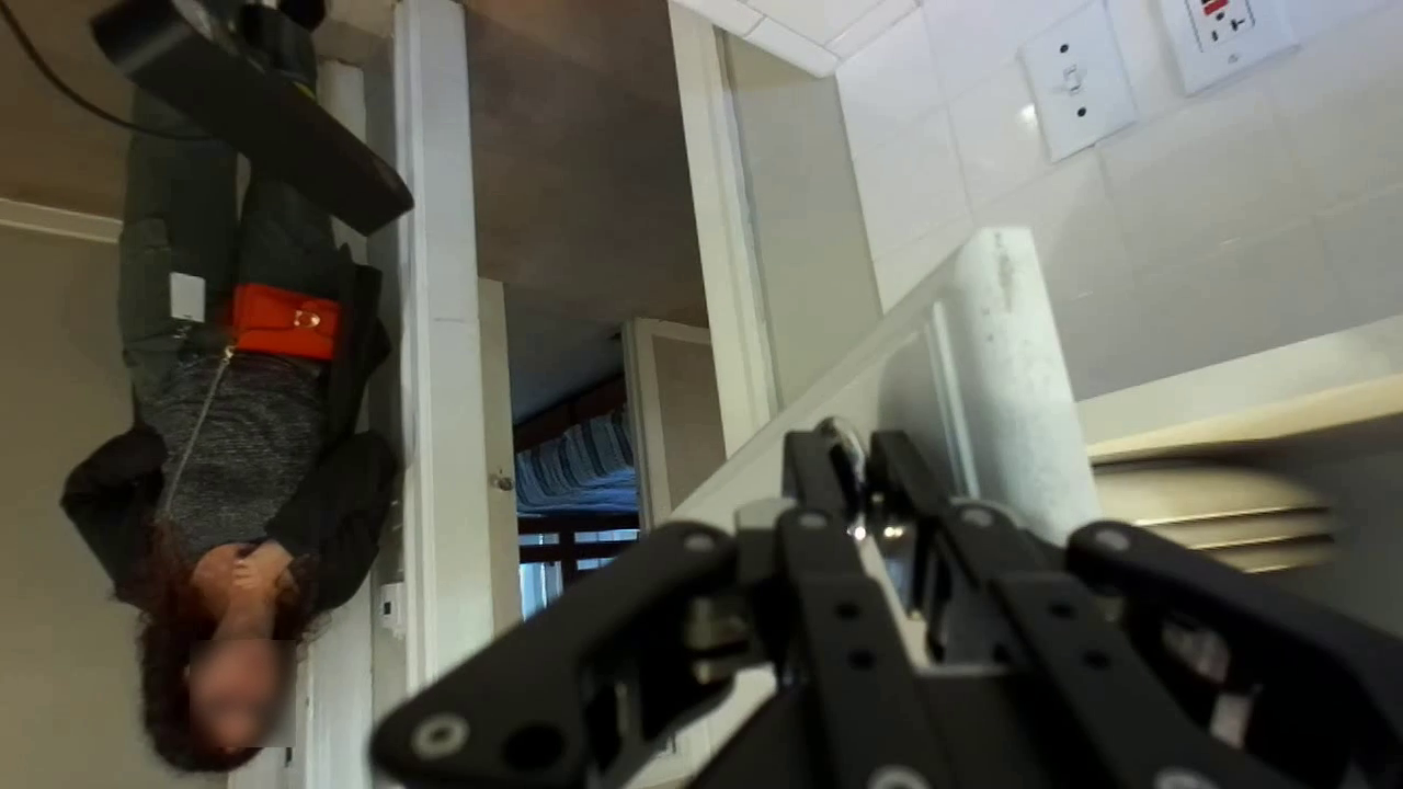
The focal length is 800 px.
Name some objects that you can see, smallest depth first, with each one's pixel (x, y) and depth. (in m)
- white electrical outlet: [1082, 92], 0.660 m
- red handbag: [265, 319], 1.495 m
- white electrical outlet: [392, 598], 1.651 m
- white door: [498, 426], 3.279 m
- white door: [674, 406], 4.420 m

